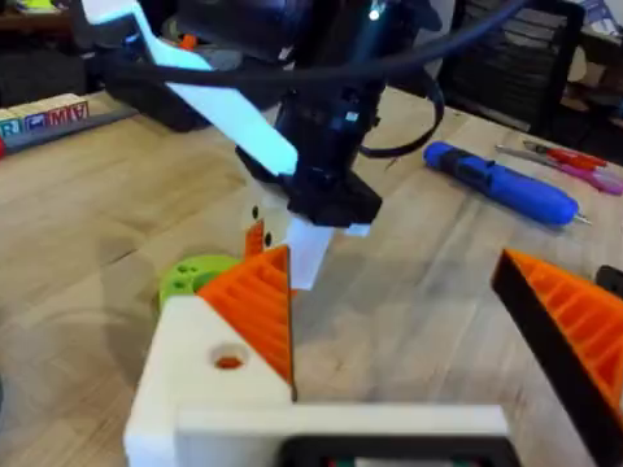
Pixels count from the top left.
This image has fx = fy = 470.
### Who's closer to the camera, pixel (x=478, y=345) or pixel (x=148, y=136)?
pixel (x=478, y=345)

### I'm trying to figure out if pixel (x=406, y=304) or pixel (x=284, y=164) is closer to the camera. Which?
pixel (x=284, y=164)

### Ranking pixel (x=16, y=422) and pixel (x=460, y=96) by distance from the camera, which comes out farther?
pixel (x=460, y=96)

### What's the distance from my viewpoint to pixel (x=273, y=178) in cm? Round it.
around 26cm

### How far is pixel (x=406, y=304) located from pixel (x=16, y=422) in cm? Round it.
around 32cm

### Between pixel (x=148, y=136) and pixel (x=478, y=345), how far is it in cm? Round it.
around 46cm

